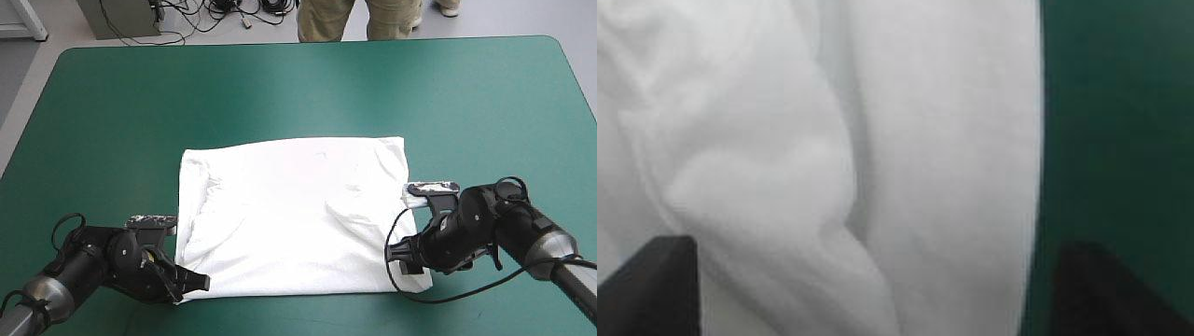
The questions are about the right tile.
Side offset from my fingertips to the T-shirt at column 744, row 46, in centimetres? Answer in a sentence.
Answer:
The lateral shift required before the jaws line up with the T-shirt at column 744, row 46 is 1.9 centimetres left.
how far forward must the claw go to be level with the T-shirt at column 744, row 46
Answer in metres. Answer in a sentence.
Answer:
The forward distance from the fingertips along the gripper's axis to the T-shirt at column 744, row 46 is 0.019 metres.
